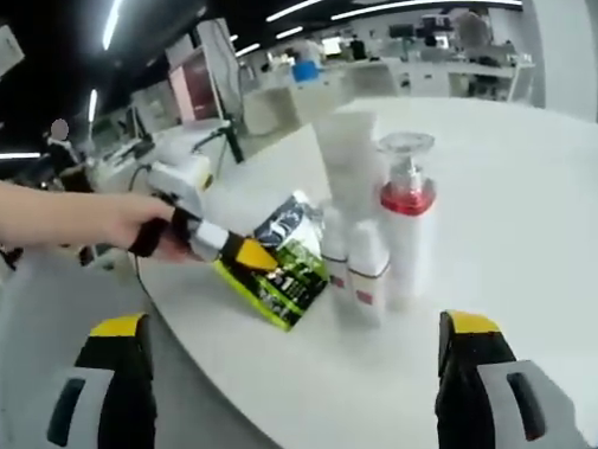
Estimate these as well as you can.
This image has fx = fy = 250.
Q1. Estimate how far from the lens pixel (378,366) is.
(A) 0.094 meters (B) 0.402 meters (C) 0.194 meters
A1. C

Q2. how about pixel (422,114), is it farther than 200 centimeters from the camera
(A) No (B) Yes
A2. A

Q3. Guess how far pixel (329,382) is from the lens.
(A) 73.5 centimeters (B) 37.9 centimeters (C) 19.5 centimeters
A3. C

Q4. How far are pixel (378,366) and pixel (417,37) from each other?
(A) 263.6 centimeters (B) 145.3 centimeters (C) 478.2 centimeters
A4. C

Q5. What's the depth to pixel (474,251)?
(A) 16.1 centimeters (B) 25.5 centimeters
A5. B

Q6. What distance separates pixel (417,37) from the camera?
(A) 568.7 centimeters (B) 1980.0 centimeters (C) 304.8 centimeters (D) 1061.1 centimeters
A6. C

